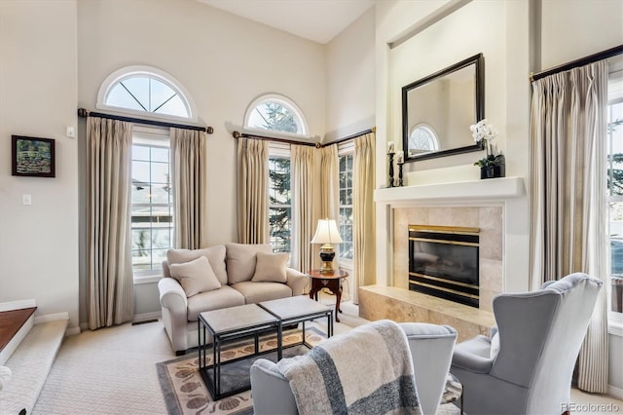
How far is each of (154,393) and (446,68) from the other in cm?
405

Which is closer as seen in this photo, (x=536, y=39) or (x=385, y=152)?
(x=536, y=39)

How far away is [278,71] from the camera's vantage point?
5.04 metres

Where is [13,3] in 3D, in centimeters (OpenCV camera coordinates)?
(-296, -202, 316)

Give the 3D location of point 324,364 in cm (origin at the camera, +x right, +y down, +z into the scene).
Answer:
(4, 50, 102)

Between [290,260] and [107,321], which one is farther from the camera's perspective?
[290,260]

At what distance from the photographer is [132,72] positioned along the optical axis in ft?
12.9

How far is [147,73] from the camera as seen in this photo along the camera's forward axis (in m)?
4.04

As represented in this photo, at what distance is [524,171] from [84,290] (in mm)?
4675

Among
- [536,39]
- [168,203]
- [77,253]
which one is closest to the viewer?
[536,39]

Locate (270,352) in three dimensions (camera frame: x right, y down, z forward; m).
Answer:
(-0.37, 1.31, 2.88)

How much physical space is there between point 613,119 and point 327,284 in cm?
307

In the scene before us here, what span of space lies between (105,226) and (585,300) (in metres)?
4.28

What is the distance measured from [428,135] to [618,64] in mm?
1633

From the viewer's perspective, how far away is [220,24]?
14.9 ft

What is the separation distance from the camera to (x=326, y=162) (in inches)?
205

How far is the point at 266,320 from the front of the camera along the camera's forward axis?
8.49 ft

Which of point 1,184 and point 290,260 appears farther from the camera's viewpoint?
point 290,260

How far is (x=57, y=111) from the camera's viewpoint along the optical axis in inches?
132

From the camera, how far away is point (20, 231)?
10.4ft

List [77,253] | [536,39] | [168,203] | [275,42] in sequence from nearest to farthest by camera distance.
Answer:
[536,39] < [77,253] < [168,203] < [275,42]

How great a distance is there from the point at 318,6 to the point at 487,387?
4.71 meters

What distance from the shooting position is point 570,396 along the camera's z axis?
92.1 inches
